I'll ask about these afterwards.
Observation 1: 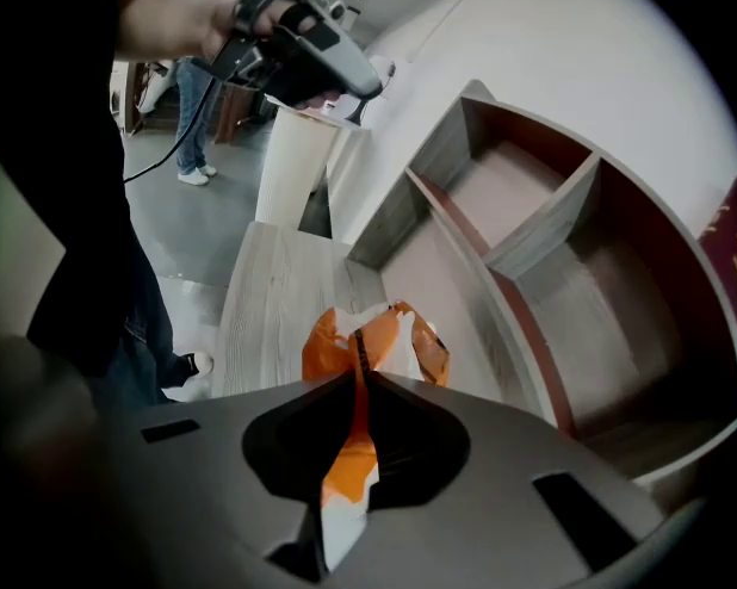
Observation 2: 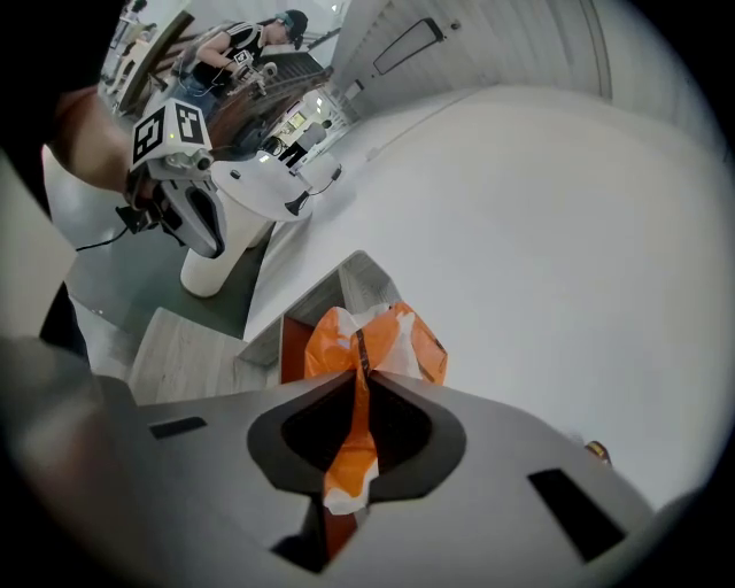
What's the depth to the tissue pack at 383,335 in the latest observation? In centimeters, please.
12.2 centimetres
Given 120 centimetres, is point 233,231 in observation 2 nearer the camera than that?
yes
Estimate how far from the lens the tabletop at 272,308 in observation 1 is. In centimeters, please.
38.5 centimetres
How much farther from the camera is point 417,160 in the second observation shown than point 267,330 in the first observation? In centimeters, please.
30.6 centimetres
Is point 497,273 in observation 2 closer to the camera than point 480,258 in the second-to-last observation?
no
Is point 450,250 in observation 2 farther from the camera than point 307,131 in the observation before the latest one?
no
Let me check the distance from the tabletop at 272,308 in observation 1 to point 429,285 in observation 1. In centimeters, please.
39.1 centimetres
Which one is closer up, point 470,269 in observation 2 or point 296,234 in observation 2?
point 470,269 in observation 2
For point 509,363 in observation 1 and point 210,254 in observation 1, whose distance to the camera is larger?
point 210,254 in observation 1
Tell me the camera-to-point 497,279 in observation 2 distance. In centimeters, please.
27.6 centimetres
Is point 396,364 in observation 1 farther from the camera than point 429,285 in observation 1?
no
